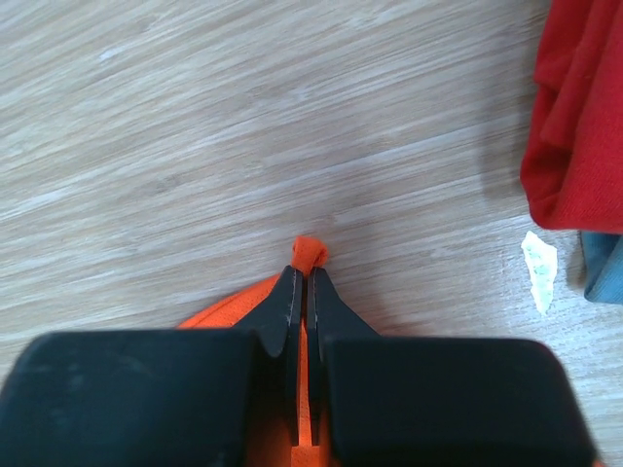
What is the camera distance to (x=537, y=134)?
0.112 m

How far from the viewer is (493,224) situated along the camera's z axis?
0.135m

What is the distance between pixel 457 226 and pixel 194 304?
0.114m

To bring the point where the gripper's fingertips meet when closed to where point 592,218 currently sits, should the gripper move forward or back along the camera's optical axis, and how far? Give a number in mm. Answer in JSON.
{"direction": "back", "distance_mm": 55}

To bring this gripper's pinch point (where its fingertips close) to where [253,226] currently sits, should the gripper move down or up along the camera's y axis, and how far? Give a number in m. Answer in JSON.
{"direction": "up", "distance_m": 0.021}

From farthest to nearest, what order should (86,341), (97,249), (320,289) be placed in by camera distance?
1. (97,249)
2. (320,289)
3. (86,341)

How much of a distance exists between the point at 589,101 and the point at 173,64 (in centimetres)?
15.0

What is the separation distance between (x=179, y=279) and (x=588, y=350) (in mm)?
161

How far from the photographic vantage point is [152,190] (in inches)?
6.66

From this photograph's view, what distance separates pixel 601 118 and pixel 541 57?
0.142 feet

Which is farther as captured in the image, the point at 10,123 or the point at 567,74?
the point at 10,123

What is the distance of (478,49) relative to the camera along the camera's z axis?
0.430 ft

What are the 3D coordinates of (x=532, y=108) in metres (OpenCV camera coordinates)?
(0.075, -0.042, 0.128)

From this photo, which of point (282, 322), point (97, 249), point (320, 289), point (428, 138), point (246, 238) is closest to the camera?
point (282, 322)

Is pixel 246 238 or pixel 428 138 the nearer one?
pixel 428 138

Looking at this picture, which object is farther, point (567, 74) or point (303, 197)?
point (303, 197)

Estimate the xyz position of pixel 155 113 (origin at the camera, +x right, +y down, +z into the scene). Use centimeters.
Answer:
(-6.9, -5.2, 16.6)

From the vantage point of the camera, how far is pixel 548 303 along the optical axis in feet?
0.434

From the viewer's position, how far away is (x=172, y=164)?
0.166 metres

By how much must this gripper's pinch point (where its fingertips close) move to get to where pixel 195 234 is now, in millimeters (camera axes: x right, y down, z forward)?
(-48, -17, 16)

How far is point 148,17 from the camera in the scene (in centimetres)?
16.2

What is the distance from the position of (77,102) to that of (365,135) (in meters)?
0.135

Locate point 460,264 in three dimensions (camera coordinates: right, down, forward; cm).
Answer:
(5.4, 1.1, 13.9)

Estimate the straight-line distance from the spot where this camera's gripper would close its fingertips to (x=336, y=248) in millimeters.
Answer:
17

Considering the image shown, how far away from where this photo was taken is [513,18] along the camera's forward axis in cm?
12.8

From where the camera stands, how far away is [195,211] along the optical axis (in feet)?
0.540

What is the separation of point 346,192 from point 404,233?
0.089 feet
